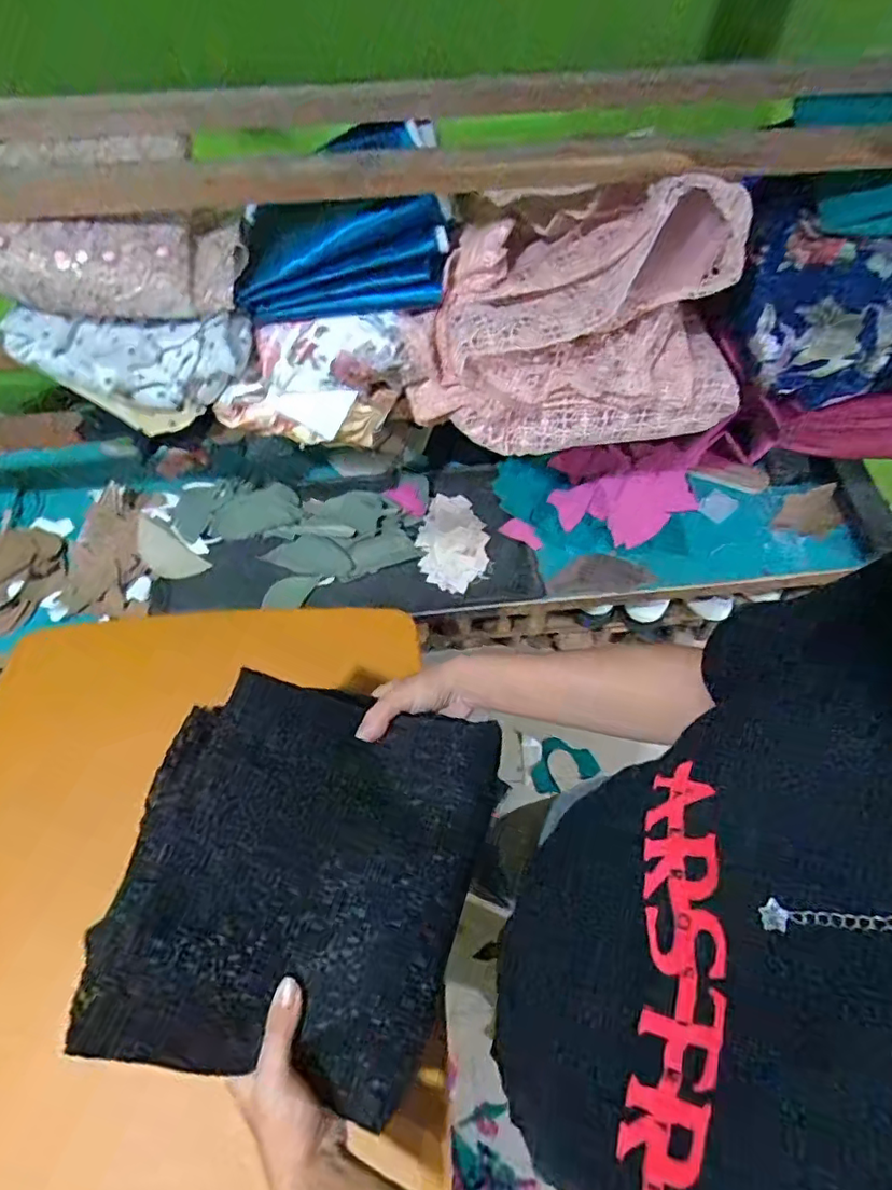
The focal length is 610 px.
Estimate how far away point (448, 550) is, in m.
0.876
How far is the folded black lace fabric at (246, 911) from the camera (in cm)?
42.8
